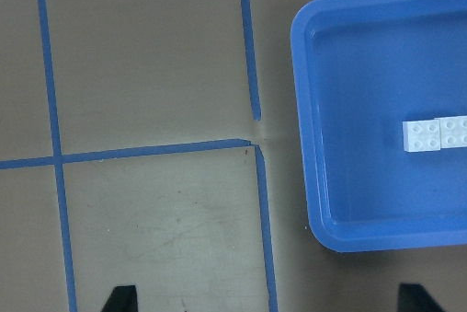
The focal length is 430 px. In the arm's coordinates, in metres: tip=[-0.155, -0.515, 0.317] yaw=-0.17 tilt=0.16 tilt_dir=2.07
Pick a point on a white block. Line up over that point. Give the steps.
White block: pixel (421, 133)
Spot straight below the gripper: (278, 189)
Gap right in the image ≈ 0.148 m
Gap up in the image ≈ 0.060 m
Image right, in the arm's axes = (cos(yaw), sin(yaw)) = (cos(-0.17), sin(-0.17)) = (0.986, -0.169)
Image up, in the arm's axes = (-sin(yaw), cos(yaw)) = (0.169, 0.986)
Move = gap right × image right + gap up × image up = 0.148 × (0.986, -0.169) + 0.060 × (0.169, 0.986) = (0.156, 0.034) m
Goal = tip + move = (-0.155, -0.515) + (0.156, 0.034) = (0.001, -0.481) m
Distance to move = √(0.156² + 0.034²) = 0.160 m
Lined up already (within 0.02 m)? 0.160 ≥ 0.02, so no
